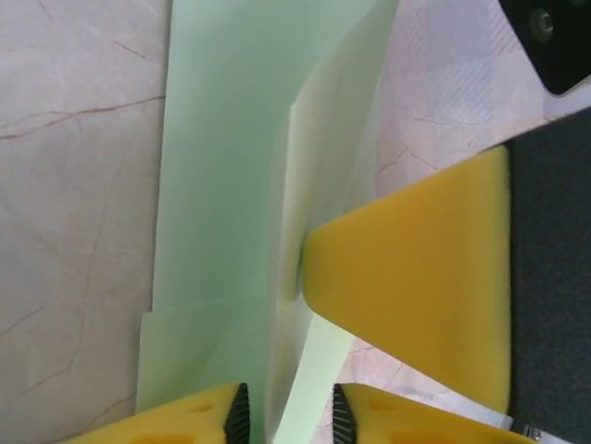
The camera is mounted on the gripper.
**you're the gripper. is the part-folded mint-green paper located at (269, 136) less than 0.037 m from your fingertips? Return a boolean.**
False

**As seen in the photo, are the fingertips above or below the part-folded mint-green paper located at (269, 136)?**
Below

